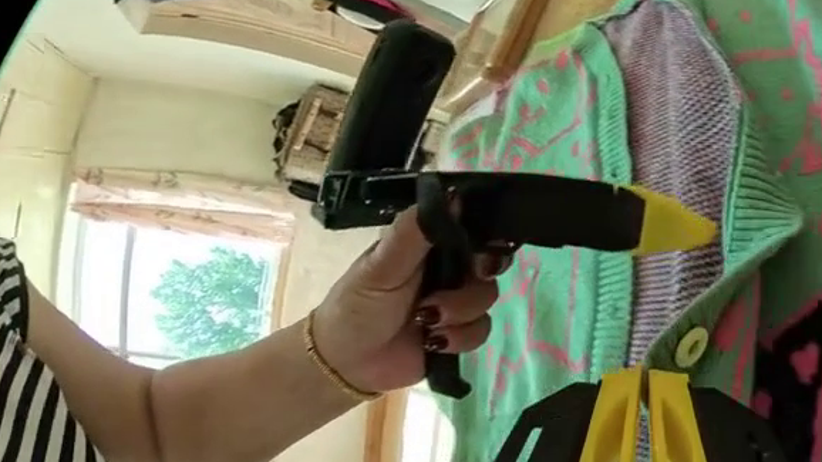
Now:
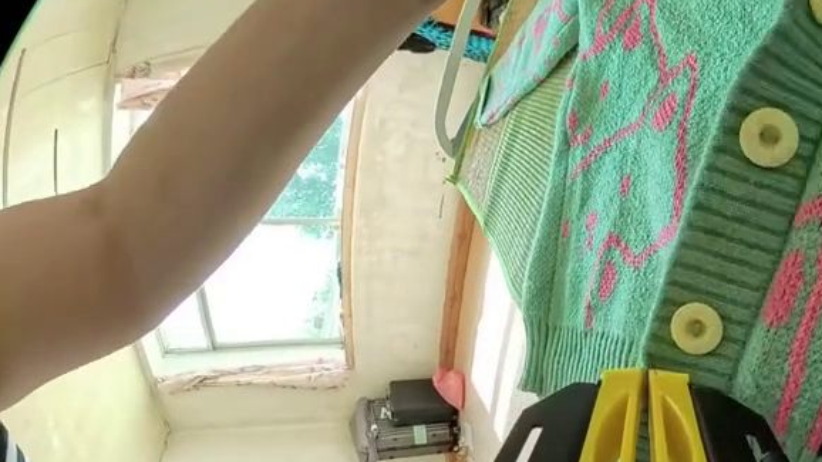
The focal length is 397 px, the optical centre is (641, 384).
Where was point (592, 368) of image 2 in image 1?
[483, 443]
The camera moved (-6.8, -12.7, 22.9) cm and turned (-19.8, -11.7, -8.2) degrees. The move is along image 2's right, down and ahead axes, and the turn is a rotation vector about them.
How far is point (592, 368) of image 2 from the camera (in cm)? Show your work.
Match in image 1: (483, 443)
Lens distortion: too large to triangulate
Depth by eye ≈ 36.8 cm
